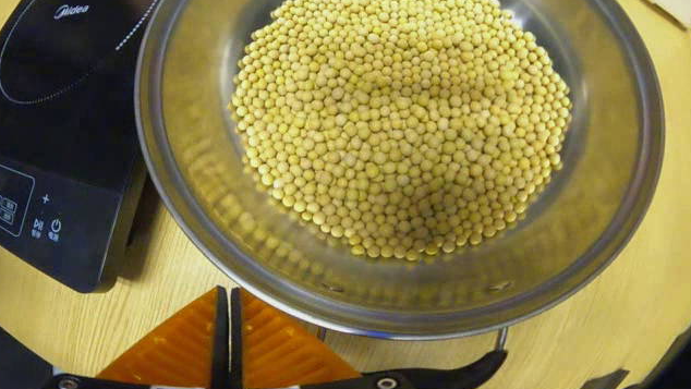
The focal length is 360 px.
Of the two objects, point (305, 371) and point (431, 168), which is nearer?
point (305, 371)

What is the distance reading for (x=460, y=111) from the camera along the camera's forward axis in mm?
182

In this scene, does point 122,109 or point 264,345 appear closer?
point 264,345

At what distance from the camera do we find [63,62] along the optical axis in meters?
0.184

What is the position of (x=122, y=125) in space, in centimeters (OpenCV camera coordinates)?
(-12.4, -4.5, 17.1)

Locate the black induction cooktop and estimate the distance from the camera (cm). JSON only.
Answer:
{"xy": [64, 81], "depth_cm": 18.0}

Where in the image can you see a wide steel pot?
[184, 102]

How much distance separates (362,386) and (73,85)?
0.826ft

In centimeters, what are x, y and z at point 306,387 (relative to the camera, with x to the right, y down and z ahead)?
(-0.5, 5.1, 7.3)

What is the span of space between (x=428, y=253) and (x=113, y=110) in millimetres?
197

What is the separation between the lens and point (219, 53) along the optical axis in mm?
189

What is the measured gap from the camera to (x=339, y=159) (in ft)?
0.604

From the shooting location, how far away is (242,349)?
0.097 m

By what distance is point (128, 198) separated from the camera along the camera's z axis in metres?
0.166

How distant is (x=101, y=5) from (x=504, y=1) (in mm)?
294

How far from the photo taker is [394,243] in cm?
17.5

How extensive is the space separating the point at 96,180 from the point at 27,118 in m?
0.101

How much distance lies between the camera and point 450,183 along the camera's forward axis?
0.586 ft

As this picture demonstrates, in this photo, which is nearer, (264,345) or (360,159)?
(264,345)
